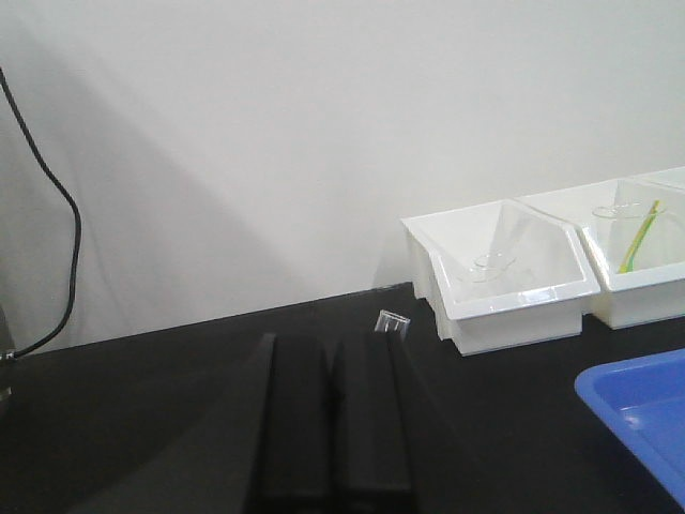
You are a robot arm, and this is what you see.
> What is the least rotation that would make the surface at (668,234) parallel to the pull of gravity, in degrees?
about 16 deg
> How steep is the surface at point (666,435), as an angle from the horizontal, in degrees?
about 0 deg
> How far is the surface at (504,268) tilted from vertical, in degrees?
about 38 deg
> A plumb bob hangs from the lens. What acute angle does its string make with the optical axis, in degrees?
about 74 deg
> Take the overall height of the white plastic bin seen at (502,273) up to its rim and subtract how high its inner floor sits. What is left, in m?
about 0.098 metres
